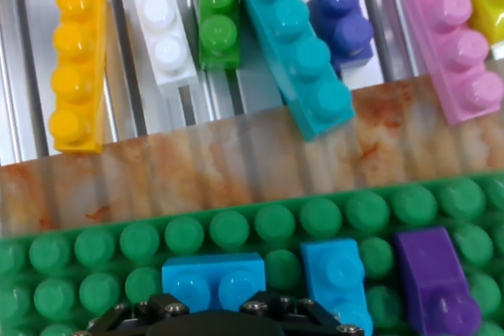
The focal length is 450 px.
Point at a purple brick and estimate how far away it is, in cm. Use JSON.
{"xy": [433, 278], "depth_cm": 26.6}
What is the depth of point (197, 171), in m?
0.36
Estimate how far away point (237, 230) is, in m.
0.28
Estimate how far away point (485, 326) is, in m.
0.28
